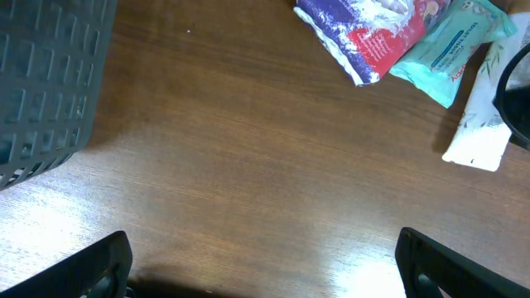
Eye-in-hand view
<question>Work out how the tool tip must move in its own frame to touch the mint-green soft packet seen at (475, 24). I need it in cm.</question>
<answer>24.1 centimeters to the right, 6.7 centimeters up and 26.7 centimeters forward to get there.</answer>
